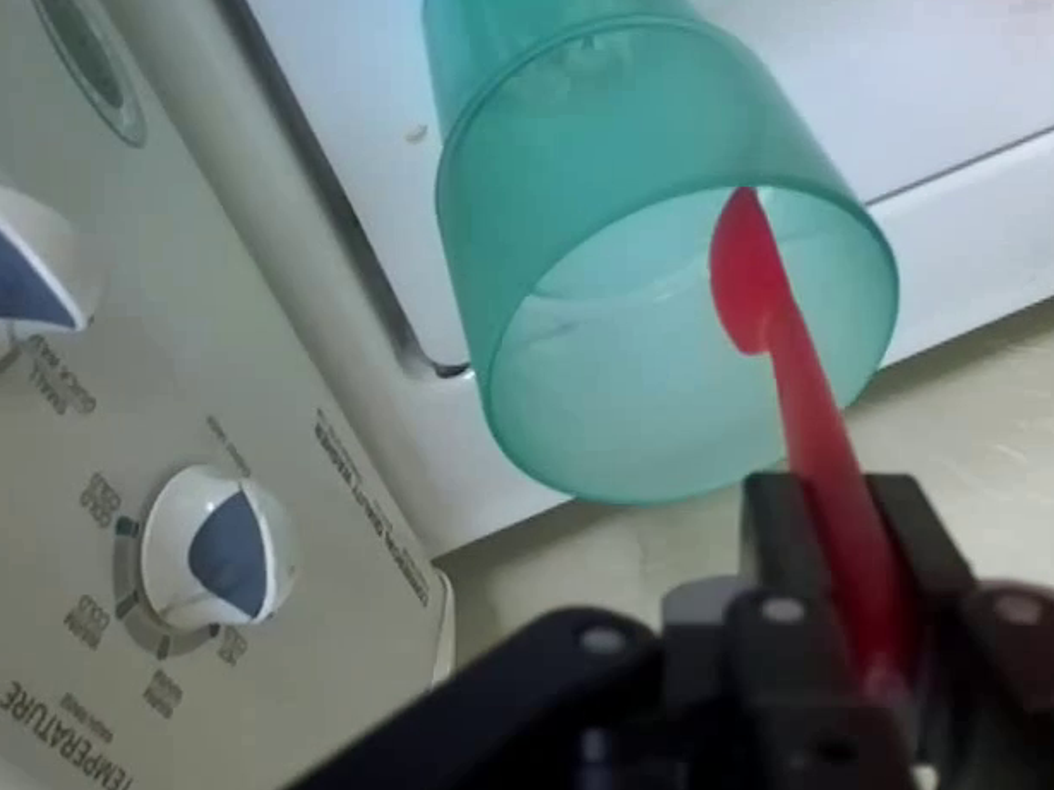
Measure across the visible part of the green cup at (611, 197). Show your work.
True size: about 7.8 cm
Opposite edges: (460, 303), (776, 83)
Apparent size = sqrt((776 - 460)^2 + (303 - 83)^2) = 385 px
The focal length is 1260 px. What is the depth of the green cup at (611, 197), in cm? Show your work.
Depth = focal length * true size / apparent size = 1260 * 7.8 / 385 = 25.5 cm
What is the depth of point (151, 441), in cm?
28.8
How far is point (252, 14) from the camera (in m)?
0.320
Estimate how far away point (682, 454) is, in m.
0.270
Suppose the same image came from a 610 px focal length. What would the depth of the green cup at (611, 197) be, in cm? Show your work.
Depth = focal length * true size / apparent size = 610 * 7.8 / 385 = 12.4 cm
